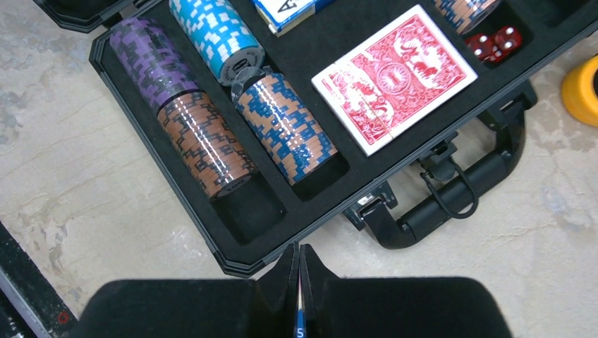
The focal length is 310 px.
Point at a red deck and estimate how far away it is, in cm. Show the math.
Location: (395, 77)
Edge pixels: (339, 118), (448, 39)
Size in pixels = √((448 − 339)² + (118 − 39)²) = 135 px
Real size ≈ 9.1 cm
Distance = focal length × real size / size in pixels = 310 × 9.1 / 135 = 20.9 cm
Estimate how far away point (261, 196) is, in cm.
21.7
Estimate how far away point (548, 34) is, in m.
0.209
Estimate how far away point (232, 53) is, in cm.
19.9
